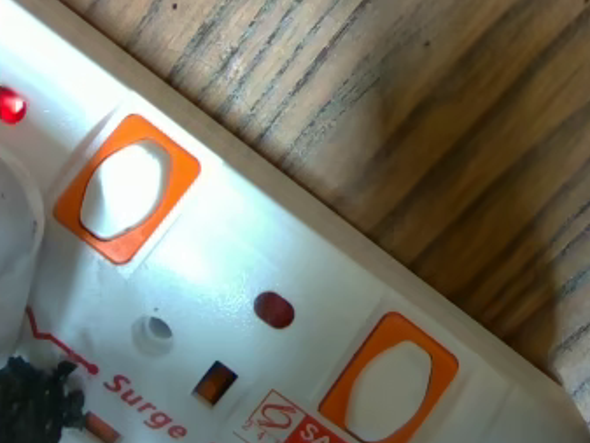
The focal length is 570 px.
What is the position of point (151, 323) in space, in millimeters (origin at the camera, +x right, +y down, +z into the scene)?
(-24, 17, 99)

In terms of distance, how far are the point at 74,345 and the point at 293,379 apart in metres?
0.038

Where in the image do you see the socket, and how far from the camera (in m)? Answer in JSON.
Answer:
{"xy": [305, 316], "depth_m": 0.096}

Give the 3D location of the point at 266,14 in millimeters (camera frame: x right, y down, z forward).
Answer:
(-5, -40, 107)

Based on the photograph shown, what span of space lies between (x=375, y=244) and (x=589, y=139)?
0.148 ft

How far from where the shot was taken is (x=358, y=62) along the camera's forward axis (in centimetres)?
10.6

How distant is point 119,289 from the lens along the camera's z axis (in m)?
0.098

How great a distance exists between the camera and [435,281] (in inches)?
4.49

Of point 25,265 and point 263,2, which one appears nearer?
point 25,265

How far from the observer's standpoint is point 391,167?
11.0 centimetres

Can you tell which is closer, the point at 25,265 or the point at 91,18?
the point at 25,265

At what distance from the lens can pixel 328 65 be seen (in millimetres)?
107

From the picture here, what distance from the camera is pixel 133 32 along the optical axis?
4.45 inches

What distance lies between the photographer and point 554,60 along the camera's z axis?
10.0 cm

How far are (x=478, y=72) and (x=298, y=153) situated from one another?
1.49 inches

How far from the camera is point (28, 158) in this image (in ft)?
0.312
